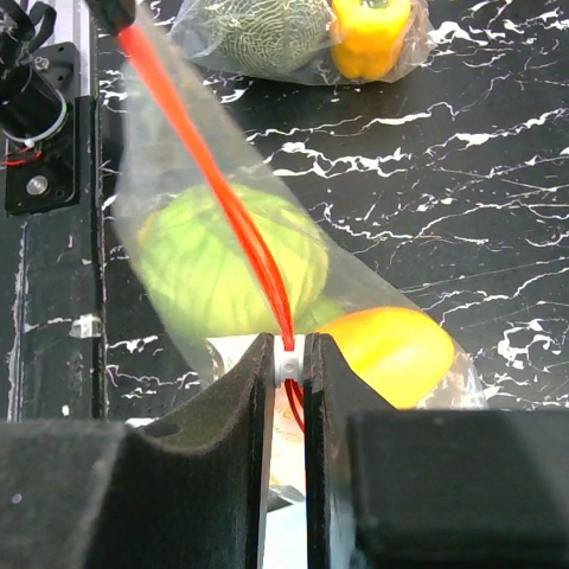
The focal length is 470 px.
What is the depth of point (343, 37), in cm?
38.2
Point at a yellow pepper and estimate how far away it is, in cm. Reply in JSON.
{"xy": [370, 29], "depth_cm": 37.3}
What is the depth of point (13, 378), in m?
0.381
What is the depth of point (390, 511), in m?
0.034
